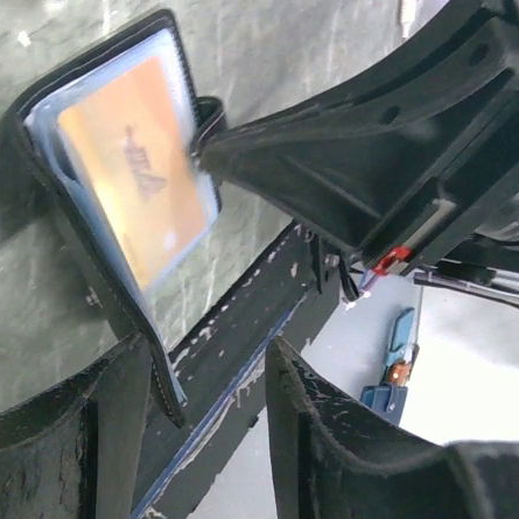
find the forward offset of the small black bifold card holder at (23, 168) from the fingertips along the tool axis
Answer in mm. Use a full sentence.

Along the gripper's pointing direction, the small black bifold card holder lies ahead of the fingertips by 60 mm.

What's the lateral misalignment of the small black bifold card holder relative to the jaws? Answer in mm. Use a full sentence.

The off-center distance of the small black bifold card holder from the gripper centerline is 65 mm to the left.

